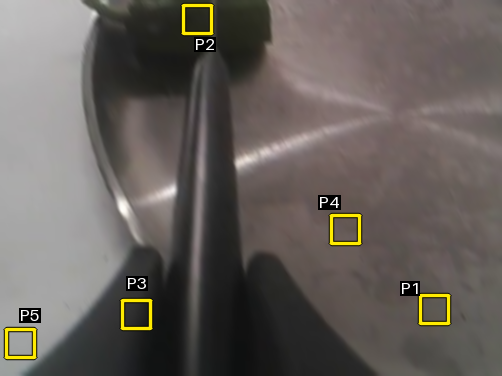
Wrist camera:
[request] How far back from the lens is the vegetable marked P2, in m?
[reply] 0.227 meters
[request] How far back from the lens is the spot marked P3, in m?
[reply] 0.092 meters
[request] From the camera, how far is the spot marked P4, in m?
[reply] 0.232 meters
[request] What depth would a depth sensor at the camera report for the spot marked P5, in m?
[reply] 0.187 meters
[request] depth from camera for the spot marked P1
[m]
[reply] 0.225 meters
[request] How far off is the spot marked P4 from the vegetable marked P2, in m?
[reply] 0.096 meters
